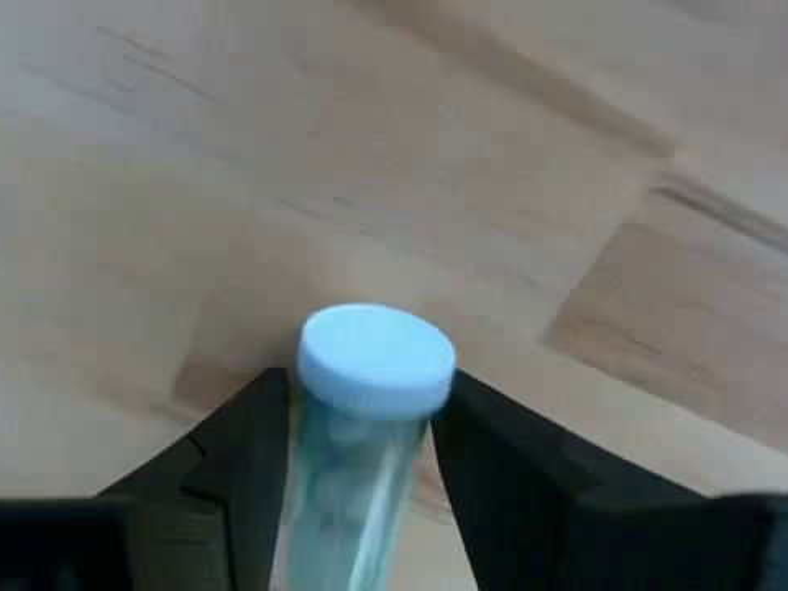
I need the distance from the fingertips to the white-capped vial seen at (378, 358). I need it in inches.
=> approximately 0.8 inches
